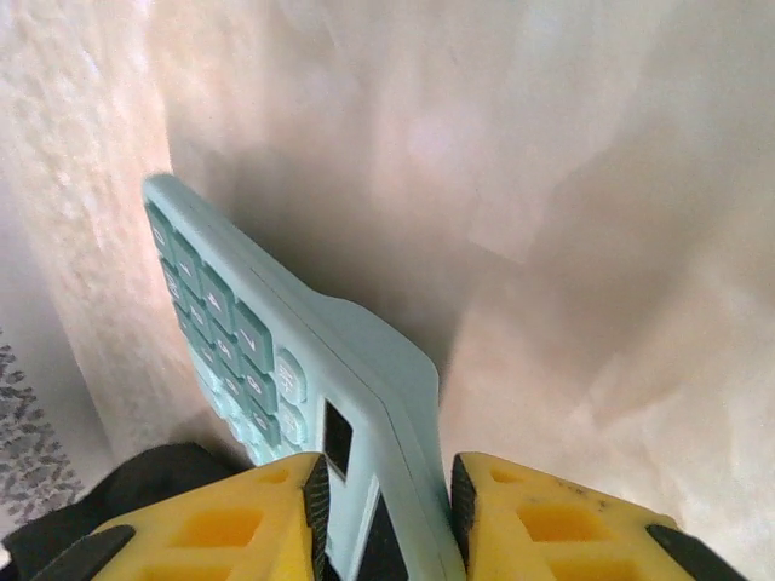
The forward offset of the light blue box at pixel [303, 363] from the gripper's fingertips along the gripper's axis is 19 mm.
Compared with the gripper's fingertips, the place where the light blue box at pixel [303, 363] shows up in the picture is higher.
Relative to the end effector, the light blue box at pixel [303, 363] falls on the left.
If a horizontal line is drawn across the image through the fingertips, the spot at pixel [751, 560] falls below it.
